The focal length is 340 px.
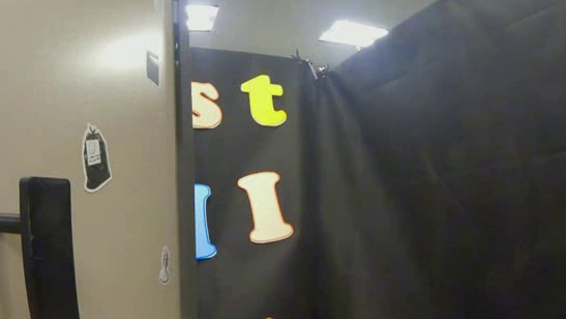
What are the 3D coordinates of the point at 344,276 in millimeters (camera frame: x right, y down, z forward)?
(233, 439, 1071)

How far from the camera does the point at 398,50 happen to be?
1.05 metres

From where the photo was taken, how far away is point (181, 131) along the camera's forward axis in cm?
42.2

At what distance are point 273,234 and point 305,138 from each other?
0.47m

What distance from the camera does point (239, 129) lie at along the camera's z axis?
4.190ft

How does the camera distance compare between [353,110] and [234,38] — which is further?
[234,38]

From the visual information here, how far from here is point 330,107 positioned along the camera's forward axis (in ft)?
4.50

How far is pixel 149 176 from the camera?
0.30 m

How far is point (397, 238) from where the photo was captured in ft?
3.21

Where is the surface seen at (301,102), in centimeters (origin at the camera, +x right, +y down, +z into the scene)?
(9.1, -28.3, 144.4)

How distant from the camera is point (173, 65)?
42.7 cm

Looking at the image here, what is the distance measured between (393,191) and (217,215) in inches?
23.86

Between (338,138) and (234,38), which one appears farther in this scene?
(234,38)

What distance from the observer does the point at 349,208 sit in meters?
1.17

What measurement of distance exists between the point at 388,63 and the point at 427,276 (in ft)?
2.55

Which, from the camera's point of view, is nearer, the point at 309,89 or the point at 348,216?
the point at 348,216

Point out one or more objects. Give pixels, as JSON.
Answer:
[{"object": "black bar handle", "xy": [46, 258]}, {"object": "door", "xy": [51, 210]}]

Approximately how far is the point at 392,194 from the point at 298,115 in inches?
22.61
